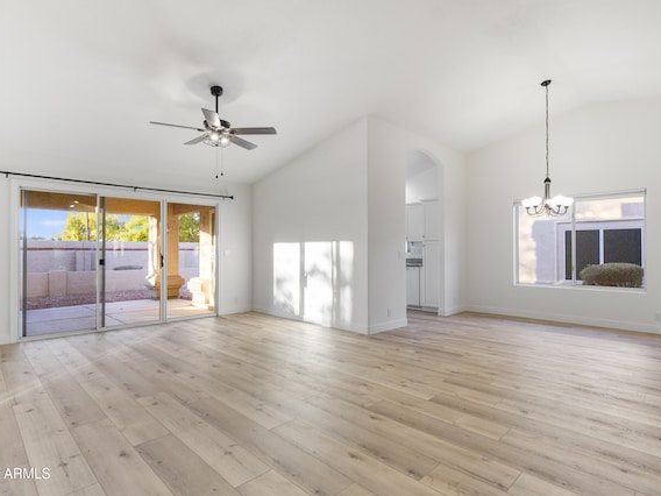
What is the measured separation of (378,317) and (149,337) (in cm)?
335

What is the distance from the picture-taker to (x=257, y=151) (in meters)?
6.11

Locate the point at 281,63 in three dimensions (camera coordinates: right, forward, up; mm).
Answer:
(-531, 3984, 1992)

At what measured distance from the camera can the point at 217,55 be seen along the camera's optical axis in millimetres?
3724

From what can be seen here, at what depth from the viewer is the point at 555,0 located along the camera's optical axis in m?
3.47

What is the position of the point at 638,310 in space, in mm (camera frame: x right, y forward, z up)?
(4717, 5508, -953)

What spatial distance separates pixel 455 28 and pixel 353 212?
2665 mm

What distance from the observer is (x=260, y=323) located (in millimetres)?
6323

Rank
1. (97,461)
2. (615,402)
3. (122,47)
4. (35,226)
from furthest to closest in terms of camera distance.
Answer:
1. (35,226)
2. (122,47)
3. (615,402)
4. (97,461)

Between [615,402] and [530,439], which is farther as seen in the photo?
[615,402]

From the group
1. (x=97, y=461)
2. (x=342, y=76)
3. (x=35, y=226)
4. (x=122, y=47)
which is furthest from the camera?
(x=35, y=226)

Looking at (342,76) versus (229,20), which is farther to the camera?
(342,76)

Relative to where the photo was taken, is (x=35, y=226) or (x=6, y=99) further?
(x=35, y=226)

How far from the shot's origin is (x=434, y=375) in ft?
11.9

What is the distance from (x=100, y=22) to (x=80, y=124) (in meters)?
1.85

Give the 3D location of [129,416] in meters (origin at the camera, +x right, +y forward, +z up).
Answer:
(-1.50, 2.78, -1.25)

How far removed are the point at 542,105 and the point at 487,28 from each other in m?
2.64

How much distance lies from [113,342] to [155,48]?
374 cm

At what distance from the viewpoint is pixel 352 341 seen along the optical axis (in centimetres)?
496

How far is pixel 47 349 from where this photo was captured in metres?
4.71

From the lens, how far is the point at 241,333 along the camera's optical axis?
5541 millimetres

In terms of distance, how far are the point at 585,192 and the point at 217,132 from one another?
585cm

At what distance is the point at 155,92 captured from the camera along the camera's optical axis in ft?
13.8
